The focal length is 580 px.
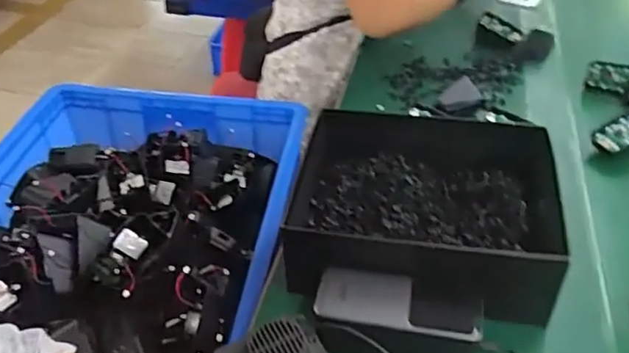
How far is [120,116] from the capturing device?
88.7cm

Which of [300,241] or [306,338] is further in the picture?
[300,241]

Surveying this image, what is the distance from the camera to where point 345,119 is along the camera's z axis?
1.996 ft

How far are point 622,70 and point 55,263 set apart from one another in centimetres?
74.5

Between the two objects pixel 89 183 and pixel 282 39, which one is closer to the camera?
pixel 89 183

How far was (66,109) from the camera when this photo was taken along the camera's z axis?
890 millimetres

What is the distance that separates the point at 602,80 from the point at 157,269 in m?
0.641

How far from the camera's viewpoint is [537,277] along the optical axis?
461 millimetres

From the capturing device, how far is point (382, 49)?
3.052ft

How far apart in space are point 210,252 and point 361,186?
7.10 inches

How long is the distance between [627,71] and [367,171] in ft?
1.415

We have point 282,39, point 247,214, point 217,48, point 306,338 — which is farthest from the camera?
point 217,48

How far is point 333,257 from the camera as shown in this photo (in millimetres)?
492

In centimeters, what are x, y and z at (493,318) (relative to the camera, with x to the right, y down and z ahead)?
(15.5, 12.3, 50.6)

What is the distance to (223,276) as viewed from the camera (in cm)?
59.9

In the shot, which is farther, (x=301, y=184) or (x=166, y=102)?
(x=166, y=102)

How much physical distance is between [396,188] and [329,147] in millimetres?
86

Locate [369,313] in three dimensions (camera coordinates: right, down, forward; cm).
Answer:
(4.4, 10.7, 45.9)

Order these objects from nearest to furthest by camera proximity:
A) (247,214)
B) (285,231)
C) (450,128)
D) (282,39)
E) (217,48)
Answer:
(285,231) < (450,128) < (247,214) < (282,39) < (217,48)

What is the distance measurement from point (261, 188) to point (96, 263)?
27.5 cm

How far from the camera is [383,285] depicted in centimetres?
47.6

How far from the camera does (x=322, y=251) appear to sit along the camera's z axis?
0.490m

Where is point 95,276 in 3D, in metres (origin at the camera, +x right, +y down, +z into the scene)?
(-0.207, 0.094, 0.548)
